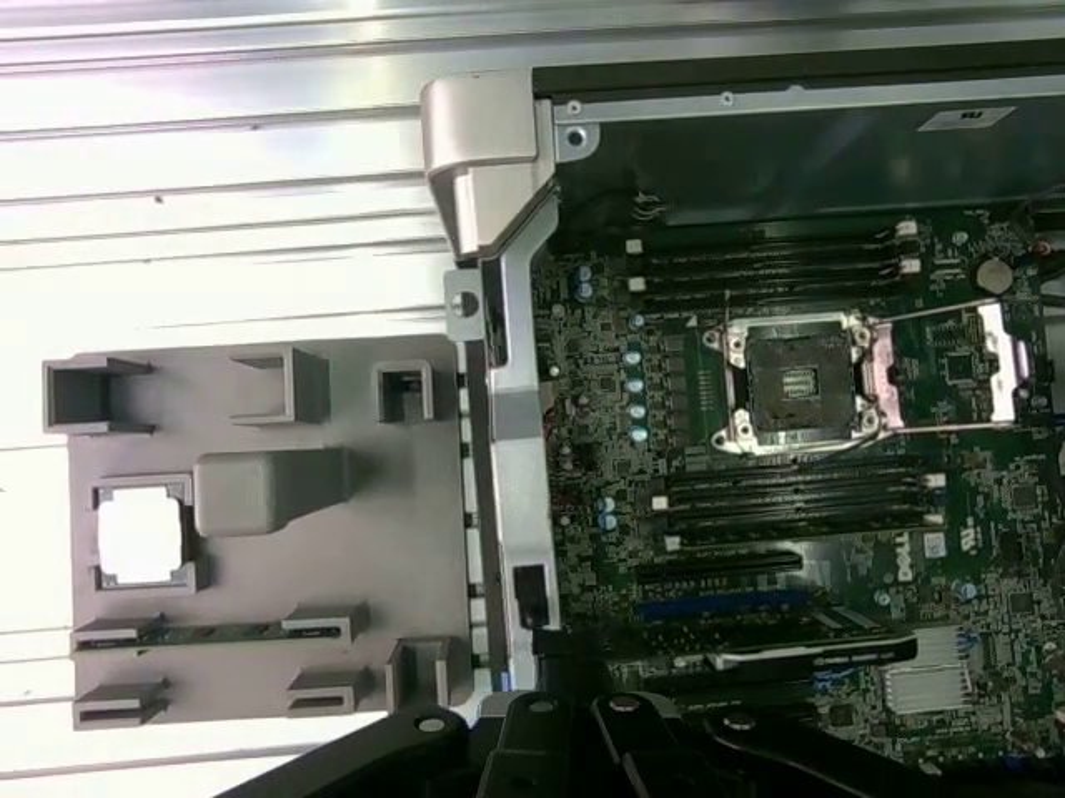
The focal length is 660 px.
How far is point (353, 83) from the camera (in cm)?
38.2
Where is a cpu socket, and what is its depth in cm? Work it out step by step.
Location: (796, 391)
Endpoints: (726, 388), (862, 378)
Size in the image = √((862 − 726)² + (388 − 378)²) = 136 px
Real size ≈ 7.7 cm
Depth = focal length × real size ÷ size in the image = 660 × 7.7 ÷ 136 = 37.4 cm
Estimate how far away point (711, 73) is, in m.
0.212
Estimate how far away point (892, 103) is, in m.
0.216
